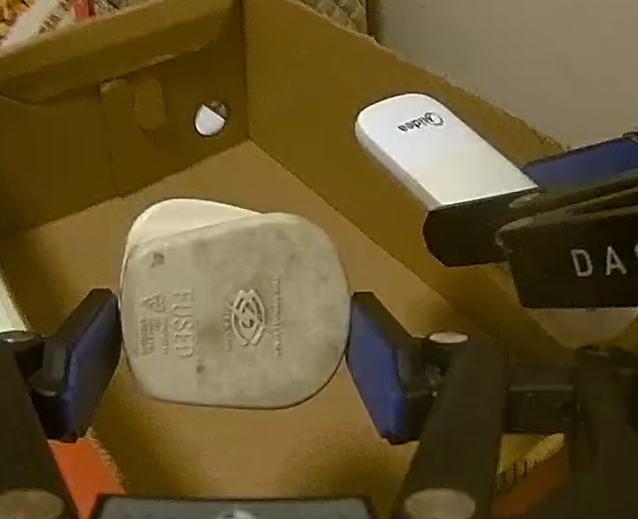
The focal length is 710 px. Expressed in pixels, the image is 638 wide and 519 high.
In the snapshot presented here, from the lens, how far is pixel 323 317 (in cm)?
14.6

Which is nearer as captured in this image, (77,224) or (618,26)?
(77,224)

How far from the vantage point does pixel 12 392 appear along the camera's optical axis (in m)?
0.086

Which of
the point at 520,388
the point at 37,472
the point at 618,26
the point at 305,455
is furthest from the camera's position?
the point at 618,26

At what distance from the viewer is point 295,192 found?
1.533 feet

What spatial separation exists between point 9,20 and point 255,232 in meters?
0.489

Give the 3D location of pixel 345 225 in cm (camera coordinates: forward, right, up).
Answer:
(44.5, 1.7, 2.1)

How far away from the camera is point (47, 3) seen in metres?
0.525

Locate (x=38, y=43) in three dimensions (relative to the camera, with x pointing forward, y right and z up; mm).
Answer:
(358, -156, 118)

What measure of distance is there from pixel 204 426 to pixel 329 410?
60 mm

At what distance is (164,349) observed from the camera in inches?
5.50

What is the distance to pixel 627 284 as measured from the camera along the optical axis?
0.428ft

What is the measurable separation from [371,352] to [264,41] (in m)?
0.339

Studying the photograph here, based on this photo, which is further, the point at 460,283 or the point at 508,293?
the point at 460,283

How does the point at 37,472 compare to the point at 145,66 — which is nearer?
the point at 37,472

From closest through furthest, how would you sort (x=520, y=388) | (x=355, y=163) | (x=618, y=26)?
1. (x=520, y=388)
2. (x=355, y=163)
3. (x=618, y=26)

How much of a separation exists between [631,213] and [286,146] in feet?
1.181

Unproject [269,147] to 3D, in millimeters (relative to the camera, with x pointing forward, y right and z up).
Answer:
(488, -34, 78)

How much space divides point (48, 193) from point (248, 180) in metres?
0.134

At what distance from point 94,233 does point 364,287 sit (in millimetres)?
172

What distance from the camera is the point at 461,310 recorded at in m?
0.387

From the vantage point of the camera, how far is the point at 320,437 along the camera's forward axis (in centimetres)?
32.9

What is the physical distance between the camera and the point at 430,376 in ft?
0.360
